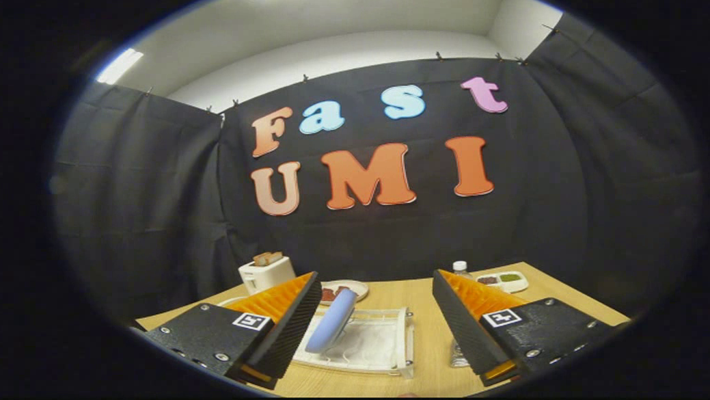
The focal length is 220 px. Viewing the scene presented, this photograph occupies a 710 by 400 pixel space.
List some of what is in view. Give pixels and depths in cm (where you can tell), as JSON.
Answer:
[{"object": "clear bottle", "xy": [460, 269]}, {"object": "pale blue plate", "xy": [332, 321]}, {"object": "white dish rack", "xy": [374, 346], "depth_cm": 38.6}, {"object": "white toaster", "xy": [266, 272], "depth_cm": 63.0}]

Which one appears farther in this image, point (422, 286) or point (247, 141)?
point (247, 141)

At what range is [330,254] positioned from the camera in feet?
2.878

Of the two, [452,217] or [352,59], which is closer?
[452,217]

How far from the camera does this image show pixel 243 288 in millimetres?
779

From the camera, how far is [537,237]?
0.664 m

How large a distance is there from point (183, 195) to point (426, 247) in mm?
1138

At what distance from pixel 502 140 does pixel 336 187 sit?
2.280 feet

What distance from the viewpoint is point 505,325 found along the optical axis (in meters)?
0.056

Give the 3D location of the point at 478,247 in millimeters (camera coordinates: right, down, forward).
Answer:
(458, 205, 729)

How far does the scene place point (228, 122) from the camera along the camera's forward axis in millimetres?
1060

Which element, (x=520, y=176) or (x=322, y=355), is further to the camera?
(x=520, y=176)

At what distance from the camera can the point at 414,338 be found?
1.340ft

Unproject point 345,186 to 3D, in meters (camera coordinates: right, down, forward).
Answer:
(-0.037, -0.060, 0.861)

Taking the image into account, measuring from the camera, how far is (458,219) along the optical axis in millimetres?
752

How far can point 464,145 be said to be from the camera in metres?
0.745

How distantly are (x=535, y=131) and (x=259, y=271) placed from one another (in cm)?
118.6

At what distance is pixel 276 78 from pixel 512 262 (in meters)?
1.765
